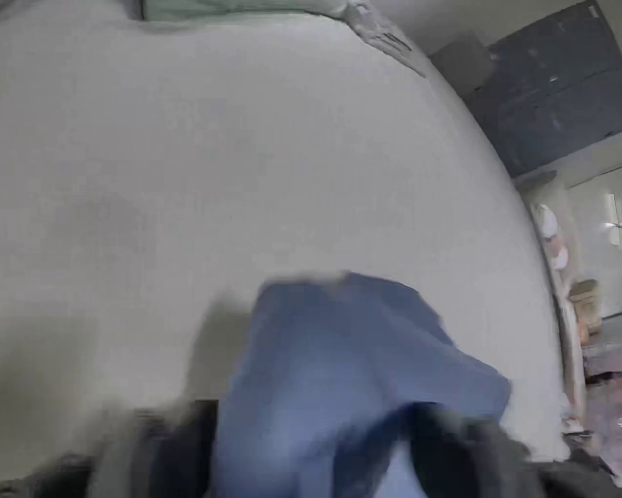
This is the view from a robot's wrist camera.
Question: I need to know: is point (279, 282) over 10 centimeters from the camera?
Answer: Yes.

Question: Which has the larger distance to the camera, point (135, 143) or point (95, 226)?
Answer: point (135, 143)

Question: I want to know how far point (279, 282) is from point (135, 372). Give it in centimeters. Just the number.
Answer: 8.7

Question: Report the point-to-point distance between point (95, 226) and point (135, 143). Give it in centimeters. Just the number.
Answer: 5.3

